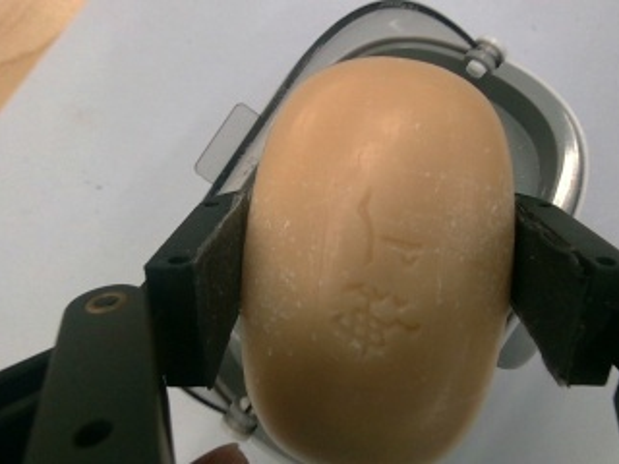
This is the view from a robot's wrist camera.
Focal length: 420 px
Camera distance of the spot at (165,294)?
Approximately 7.5 cm.

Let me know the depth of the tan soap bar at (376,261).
Close to 7.7 cm.

